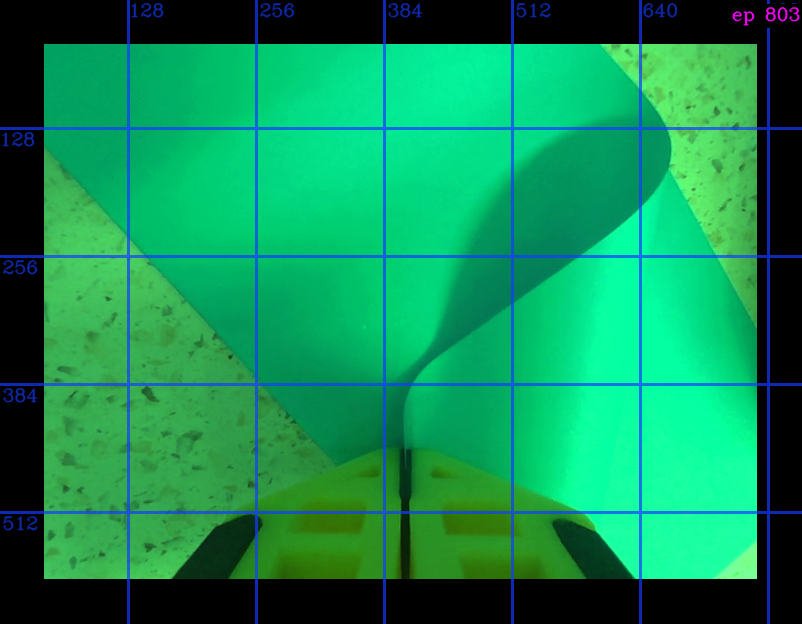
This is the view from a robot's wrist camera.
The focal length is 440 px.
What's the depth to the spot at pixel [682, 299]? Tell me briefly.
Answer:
Around 9.8 cm.
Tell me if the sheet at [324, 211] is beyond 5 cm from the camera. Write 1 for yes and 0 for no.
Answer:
1
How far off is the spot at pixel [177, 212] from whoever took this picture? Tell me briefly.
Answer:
7.9 cm from the camera.
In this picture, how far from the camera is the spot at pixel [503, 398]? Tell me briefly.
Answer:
I'd estimate 9.3 cm.
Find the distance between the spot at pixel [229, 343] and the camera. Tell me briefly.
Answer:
Roughly 8.5 cm from the viewpoint.
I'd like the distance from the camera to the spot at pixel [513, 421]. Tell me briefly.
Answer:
9.4 cm or so.
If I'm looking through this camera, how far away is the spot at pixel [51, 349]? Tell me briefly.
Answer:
The spot at pixel [51, 349] sits about 8.1 cm away.
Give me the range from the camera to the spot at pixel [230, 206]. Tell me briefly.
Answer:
Looks like 8.0 cm.
